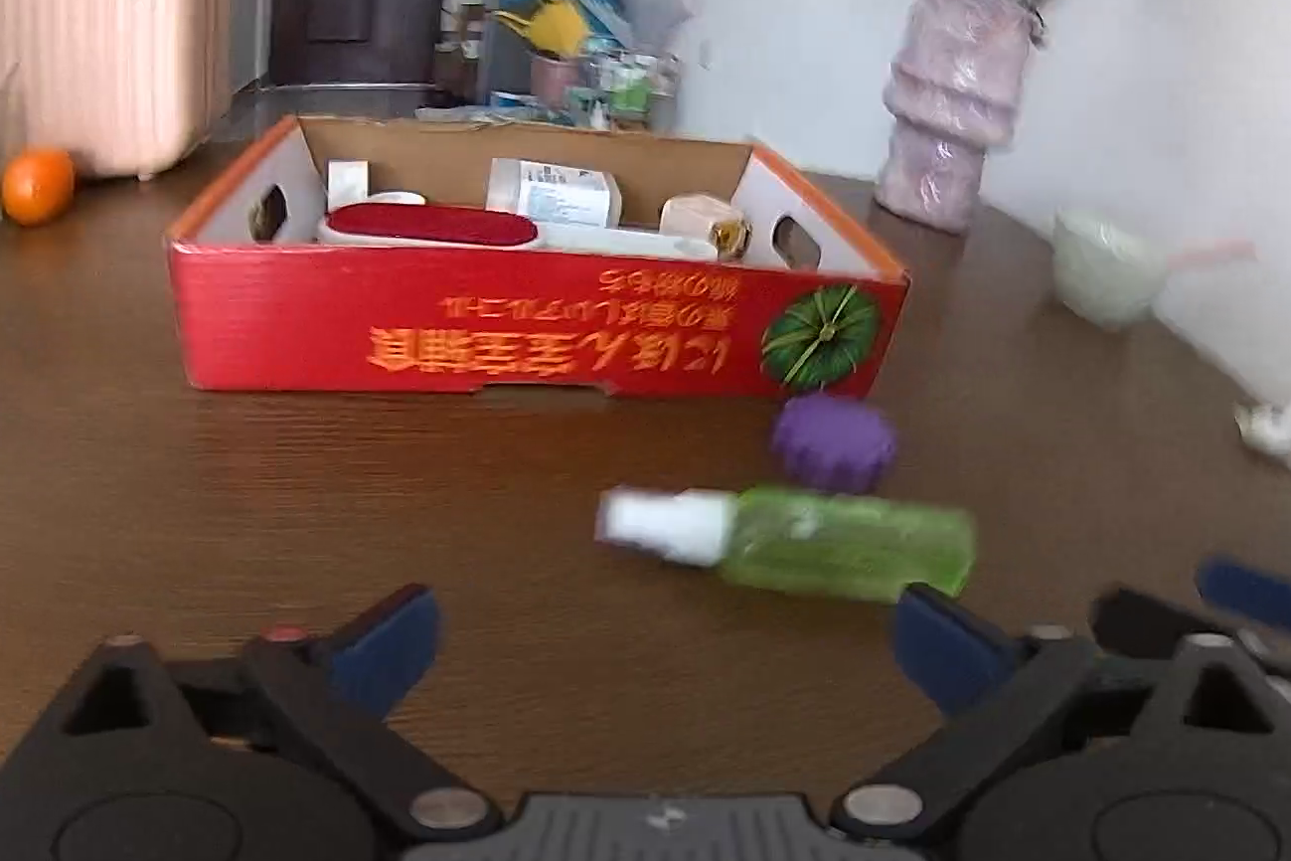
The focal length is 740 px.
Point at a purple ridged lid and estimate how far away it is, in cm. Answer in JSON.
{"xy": [833, 443], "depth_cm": 30.4}
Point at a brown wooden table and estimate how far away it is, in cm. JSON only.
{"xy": [177, 461], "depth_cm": 24.3}
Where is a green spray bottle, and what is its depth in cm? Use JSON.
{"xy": [813, 546], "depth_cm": 23.9}
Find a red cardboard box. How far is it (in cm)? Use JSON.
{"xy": [534, 331], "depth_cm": 30.0}
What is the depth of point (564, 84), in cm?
235.9
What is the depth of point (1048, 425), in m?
0.39
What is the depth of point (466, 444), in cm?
28.7
